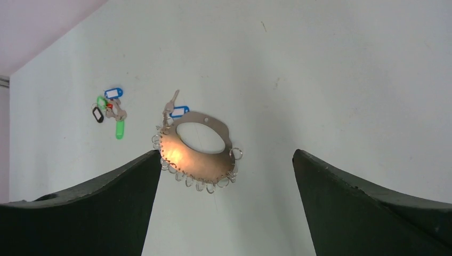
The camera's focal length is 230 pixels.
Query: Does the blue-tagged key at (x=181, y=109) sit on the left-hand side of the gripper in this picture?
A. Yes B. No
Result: A
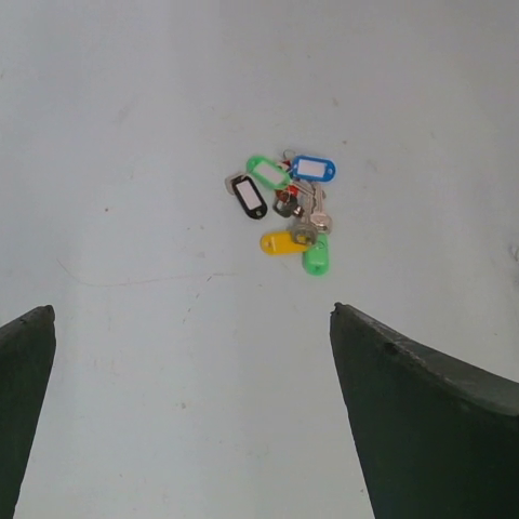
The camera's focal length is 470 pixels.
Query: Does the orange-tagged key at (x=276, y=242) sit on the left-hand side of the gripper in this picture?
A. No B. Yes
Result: A
